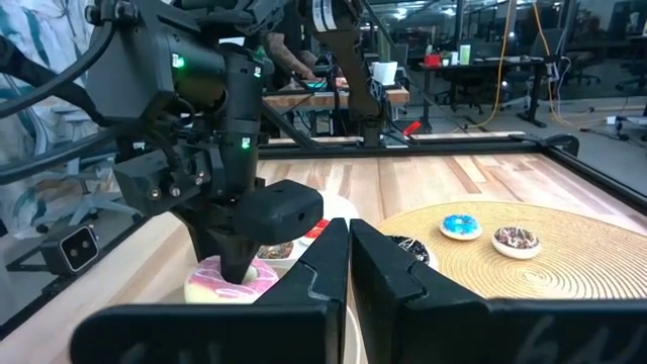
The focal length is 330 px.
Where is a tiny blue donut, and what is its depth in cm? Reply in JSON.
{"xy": [459, 223], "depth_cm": 42.7}
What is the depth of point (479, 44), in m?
3.841
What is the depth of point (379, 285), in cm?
7.0
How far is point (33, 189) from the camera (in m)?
2.091
